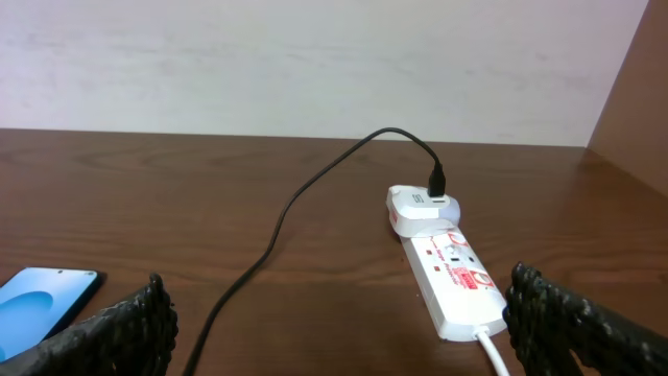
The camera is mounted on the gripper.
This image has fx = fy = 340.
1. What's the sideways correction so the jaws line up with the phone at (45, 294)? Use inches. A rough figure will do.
left by 10 inches
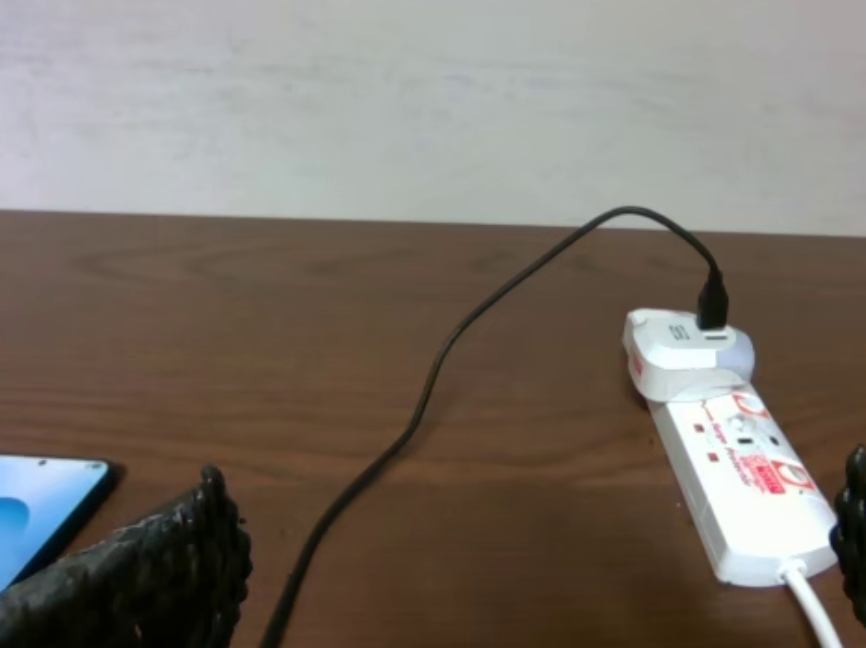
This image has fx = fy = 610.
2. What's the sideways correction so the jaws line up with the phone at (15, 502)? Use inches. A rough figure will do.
left by 10 inches
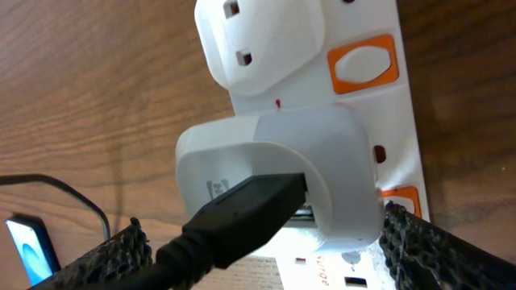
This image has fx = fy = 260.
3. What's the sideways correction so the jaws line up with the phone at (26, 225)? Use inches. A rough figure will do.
left by 10 inches
